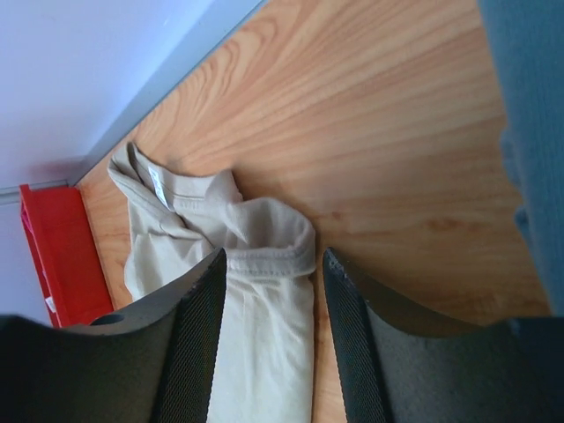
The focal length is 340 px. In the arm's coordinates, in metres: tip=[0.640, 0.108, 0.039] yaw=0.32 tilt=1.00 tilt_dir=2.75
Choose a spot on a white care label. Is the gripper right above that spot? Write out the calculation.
White care label: pixel (159, 191)
Where the gripper would land: (275, 256)
Gap right in the image ~ -0.141 m
Gap up in the image ~ 0.004 m
Image right, in the arm's axes = (cos(yaw), sin(yaw)) = (cos(0.32), sin(0.32)) = (0.949, 0.315)
Image up, in the arm's axes = (-sin(yaw), cos(yaw)) = (-0.315, 0.949)
Move = gap right * image right + gap up * image up = -0.141 * (0.949, 0.315) + 0.004 * (-0.315, 0.949) = (-0.135, -0.041) m
New position = tip + move = (0.640, 0.108) + (-0.135, -0.041) = (0.505, 0.067) m
Distance to move = sqrt((-0.135)**2 + (-0.041)**2) = 0.141 m
Lined up (within 0.02 m)? 0.141 >= 0.02, so no
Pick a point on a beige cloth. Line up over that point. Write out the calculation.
Beige cloth: pixel (182, 216)
Where the gripper would land: (275, 256)
Gap right in the image ~ -0.119 m
Gap up in the image ~ -0.012 m, ignoring height (the point only appears above the landing spot because of the viewpoint)
Image right, in the arm's axes = (cos(yaw), sin(yaw)) = (cos(0.32), sin(0.32)) = (0.949, 0.315)
Image up, in the arm's axes = (-sin(yaw), cos(yaw)) = (-0.315, 0.949)
Move = gap right * image right + gap up * image up = -0.119 * (0.949, 0.315) + (-0.012) * (-0.315, 0.949) = (-0.109, -0.049) m
New position = tip + move = (0.640, 0.108) + (-0.109, -0.049) = (0.531, 0.059) m
Distance to move = sqrt((-0.109)**2 + (-0.049)**2) = 0.120 m
Already lined up (within 0.02 m)? 0.120 >= 0.02, so no
